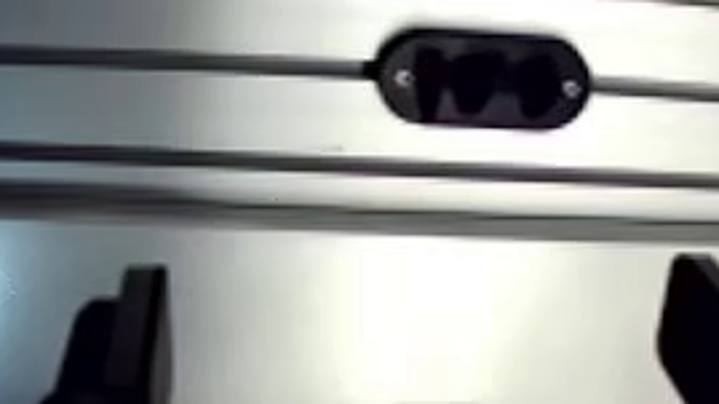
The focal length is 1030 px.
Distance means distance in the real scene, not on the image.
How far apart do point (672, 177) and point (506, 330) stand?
121mm

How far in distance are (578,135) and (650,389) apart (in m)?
0.171

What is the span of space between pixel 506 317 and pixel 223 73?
0.202 m

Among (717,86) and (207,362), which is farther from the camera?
(207,362)

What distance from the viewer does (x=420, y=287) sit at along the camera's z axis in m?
0.532

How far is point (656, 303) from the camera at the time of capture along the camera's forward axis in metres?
0.553

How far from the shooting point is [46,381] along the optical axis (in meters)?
0.532

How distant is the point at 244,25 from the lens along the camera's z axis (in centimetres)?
46.4

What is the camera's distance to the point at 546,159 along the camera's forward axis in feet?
1.683

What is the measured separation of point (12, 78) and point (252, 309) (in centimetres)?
16.9

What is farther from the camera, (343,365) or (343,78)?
(343,365)

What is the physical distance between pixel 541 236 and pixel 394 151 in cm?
9.2

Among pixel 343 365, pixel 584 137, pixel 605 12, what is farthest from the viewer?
pixel 343 365

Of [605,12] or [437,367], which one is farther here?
[437,367]

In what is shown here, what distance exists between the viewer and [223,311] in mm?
524

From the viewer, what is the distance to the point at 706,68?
498mm

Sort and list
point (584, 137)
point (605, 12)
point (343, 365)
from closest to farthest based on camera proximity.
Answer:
point (605, 12) < point (584, 137) < point (343, 365)

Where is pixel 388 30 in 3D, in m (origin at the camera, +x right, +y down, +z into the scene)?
(0.014, -0.079, 0.473)

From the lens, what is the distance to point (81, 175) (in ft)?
1.608

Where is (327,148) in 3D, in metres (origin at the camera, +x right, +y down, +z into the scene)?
(-0.016, -0.026, 0.497)

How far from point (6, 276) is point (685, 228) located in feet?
1.178

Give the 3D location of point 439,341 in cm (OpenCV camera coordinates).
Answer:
(4.4, 7.5, 55.0)

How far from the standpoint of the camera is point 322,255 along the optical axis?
1.688ft
